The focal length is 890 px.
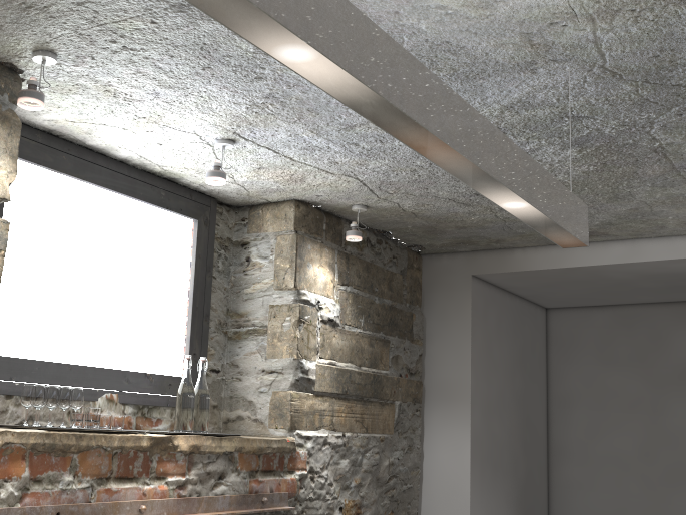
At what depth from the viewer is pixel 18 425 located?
9.68 ft

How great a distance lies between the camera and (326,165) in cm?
355

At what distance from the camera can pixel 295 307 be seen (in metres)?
4.00

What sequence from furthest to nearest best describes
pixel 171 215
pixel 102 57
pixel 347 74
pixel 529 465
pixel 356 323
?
pixel 529 465 > pixel 356 323 > pixel 171 215 > pixel 102 57 > pixel 347 74

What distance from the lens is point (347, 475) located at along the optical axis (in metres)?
4.25

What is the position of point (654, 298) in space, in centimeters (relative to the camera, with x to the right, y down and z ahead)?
(195, 25, 570)

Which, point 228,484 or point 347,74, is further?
point 228,484

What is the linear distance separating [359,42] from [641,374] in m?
4.98

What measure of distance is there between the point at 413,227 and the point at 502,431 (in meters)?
1.51

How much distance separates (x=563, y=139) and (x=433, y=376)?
220cm

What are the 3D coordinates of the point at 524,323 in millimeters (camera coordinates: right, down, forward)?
(1163, 422, 5799)

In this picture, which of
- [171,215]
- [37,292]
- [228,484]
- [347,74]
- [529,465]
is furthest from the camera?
[529,465]

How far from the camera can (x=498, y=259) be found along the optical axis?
500 centimetres

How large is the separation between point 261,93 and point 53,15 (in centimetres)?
73

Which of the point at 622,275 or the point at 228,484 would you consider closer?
the point at 228,484

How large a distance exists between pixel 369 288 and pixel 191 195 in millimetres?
1116

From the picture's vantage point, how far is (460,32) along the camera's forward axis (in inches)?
92.8

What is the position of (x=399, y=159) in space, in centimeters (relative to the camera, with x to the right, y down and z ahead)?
(22, -38, 345)

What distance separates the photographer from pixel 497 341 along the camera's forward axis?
5.35 metres

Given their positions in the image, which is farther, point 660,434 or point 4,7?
point 660,434

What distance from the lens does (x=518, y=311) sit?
5.72m

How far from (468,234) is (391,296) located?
524 millimetres

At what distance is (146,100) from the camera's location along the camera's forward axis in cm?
290
